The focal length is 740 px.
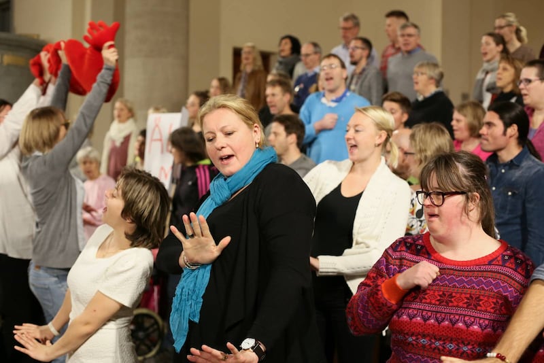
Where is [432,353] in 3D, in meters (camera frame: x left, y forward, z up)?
(-0.51, 2.33, -0.54)

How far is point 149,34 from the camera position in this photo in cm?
1019

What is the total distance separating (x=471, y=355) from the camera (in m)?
2.28

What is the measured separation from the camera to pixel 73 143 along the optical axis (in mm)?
4148

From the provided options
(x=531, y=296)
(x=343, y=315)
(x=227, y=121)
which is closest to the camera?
(x=531, y=296)

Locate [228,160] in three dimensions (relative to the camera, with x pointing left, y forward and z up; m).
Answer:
(0.15, 2.58, 0.07)

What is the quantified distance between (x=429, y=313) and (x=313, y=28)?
40.1 feet

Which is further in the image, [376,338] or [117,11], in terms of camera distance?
[117,11]

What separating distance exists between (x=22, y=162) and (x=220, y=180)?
98.4 inches

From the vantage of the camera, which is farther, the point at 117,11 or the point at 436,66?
the point at 117,11

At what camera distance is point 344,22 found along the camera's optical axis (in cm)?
860

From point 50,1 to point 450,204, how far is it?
10.9 metres

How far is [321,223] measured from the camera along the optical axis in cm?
384

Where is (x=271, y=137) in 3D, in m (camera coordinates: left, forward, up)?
(0.00, 5.24, 0.31)

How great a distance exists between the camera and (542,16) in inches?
467

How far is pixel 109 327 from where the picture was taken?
317cm

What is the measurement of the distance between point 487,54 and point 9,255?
4.98 m

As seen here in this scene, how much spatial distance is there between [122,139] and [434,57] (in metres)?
3.69

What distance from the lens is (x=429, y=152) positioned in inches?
178

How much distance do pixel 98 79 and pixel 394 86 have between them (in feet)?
14.2

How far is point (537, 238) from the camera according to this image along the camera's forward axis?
152 inches

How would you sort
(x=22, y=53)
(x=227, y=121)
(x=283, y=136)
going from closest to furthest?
1. (x=227, y=121)
2. (x=283, y=136)
3. (x=22, y=53)

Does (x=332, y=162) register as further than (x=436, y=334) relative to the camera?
Yes
